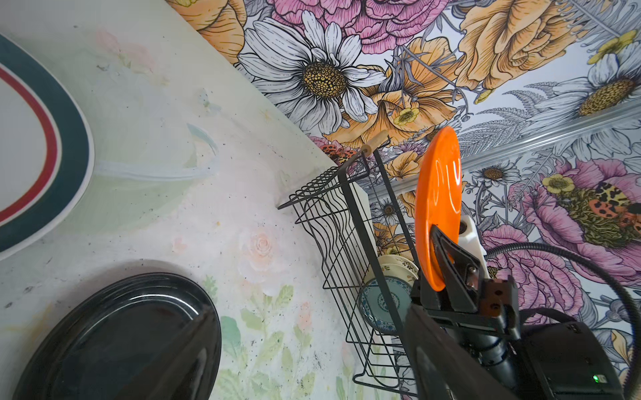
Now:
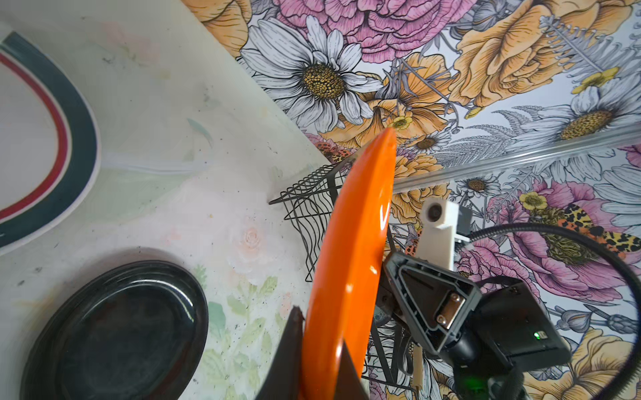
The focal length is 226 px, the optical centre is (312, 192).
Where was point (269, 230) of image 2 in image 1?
[280, 236]
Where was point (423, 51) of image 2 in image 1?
[425, 36]
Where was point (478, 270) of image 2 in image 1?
[507, 263]
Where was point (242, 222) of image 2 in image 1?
[251, 229]
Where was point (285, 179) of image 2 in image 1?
[293, 183]
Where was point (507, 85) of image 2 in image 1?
[517, 62]
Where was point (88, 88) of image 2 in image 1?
[82, 95]
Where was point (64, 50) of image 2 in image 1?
[55, 58]
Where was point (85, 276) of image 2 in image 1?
[82, 294]
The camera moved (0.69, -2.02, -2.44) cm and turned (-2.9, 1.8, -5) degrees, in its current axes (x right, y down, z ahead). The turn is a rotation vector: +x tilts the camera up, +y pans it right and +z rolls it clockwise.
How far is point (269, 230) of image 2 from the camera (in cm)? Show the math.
Match in image 1: (280, 236)
Lens distortion: small
Without the rotation = (280, 236) rotated by (2.9, -1.8, 5) degrees = (270, 221)
Parallax in y = 221 - 230 = -9 px, too small to triangulate
Estimated depth ≈ 44.9 cm
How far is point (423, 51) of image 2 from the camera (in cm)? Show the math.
Match in image 1: (425, 36)
Lens distortion: small, but non-square pixels can throw off triangulation
Estimated depth ≈ 45.0 cm
